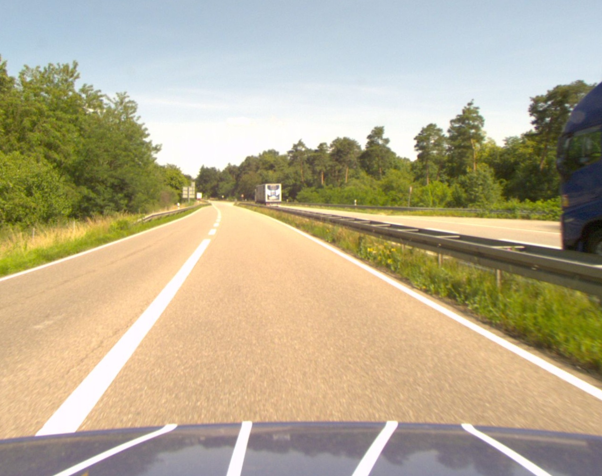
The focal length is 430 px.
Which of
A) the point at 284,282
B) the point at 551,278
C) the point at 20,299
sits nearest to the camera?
the point at 551,278

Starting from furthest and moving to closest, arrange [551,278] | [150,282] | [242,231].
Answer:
[242,231] → [150,282] → [551,278]

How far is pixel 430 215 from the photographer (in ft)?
123

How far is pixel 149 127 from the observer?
44.8 m

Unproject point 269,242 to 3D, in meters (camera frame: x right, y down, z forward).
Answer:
(-1.48, 0.16, 18.13)

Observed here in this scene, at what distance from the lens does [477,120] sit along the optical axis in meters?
73.0

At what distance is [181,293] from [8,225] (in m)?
22.4

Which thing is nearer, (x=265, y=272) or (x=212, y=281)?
(x=212, y=281)

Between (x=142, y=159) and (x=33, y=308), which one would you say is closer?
(x=33, y=308)

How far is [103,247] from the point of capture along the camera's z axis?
15042 mm

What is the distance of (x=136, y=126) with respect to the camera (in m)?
40.1

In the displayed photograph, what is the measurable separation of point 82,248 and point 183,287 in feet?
24.2

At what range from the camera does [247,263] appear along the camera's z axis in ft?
40.0

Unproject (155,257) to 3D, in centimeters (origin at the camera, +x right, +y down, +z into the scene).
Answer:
(-450, 57, 1258)

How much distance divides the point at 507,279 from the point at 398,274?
3138 mm

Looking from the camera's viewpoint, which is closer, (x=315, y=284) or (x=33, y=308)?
(x=33, y=308)

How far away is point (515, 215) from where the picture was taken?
121ft

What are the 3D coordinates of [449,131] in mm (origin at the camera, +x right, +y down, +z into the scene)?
(23800, -17823, 73674)

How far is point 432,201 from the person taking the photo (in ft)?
130

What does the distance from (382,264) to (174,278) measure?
4.95 meters

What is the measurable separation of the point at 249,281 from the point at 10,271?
5773mm

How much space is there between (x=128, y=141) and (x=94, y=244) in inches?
1088

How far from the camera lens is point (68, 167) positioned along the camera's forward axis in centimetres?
3772
